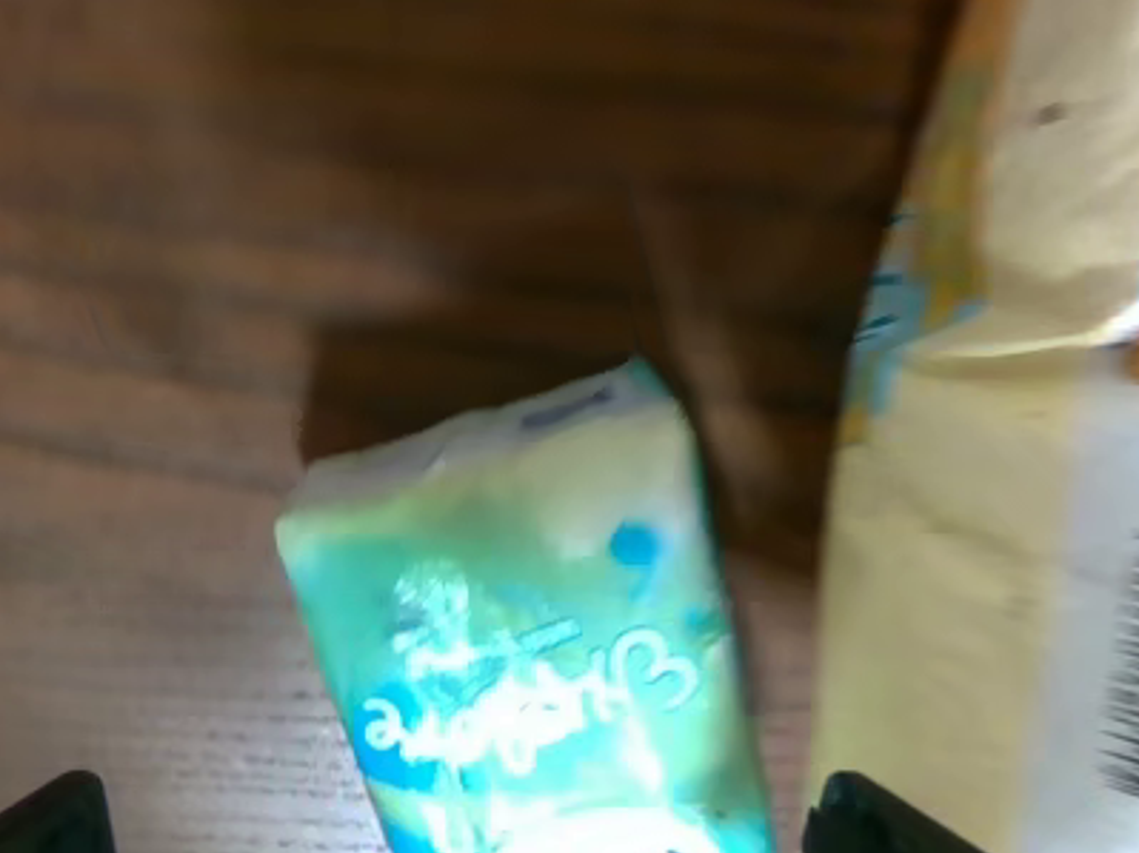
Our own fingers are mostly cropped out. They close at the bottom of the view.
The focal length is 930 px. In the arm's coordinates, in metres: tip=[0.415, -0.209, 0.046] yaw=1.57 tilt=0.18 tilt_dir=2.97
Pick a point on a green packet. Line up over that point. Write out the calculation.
Green packet: pixel (498, 554)
Where the gripper would land: (442, 769)
Gap right in the image ≈ 0.006 m
Gap up in the image ≈ 0.026 m
Image right, in the arm's axes = (cos(yaw), sin(yaw)) = (cos(1.57), sin(1.57)) = (0.001, 1.000)
Image up, in the arm's axes = (-sin(yaw), cos(yaw)) = (-1.000, 0.001)
Move = gap right * image right + gap up * image up = 0.006 * (0.001, 1.000) + 0.026 * (-1.000, 0.001) = (-0.026, 0.006) m
New position = tip + move = (0.415, -0.209) + (-0.026, 0.006) = (0.389, -0.203) m
Distance to move = sqrt((-0.026)^2 + 0.006^2) = 0.027 m
Lined up before moving (within 0.02 m)? 0.027 >= 0.02, so no
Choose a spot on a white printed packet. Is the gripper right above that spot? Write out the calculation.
White printed packet: pixel (1094, 546)
Where the gripper would land: (442, 769)
Gap right in the image ≈ 0.067 m
Gap up in the image ≈ 0.029 m
Image right, in the arm's axes = (cos(yaw), sin(yaw)) = (cos(1.57), sin(1.57)) = (0.001, 1.000)
Image up, in the arm's axes = (-sin(yaw), cos(yaw)) = (-1.000, 0.001)
Move = gap right * image right + gap up * image up = 0.067 * (0.001, 1.000) + 0.029 * (-1.000, 0.001) = (-0.029, 0.067) m
New position = tip + move = (0.415, -0.209) + (-0.029, 0.067) = (0.386, -0.142) m
Distance to move = sqrt((-0.029)^2 + 0.067^2) = 0.073 m
Lined up (within 0.02 m)? 0.073 >= 0.02, so no
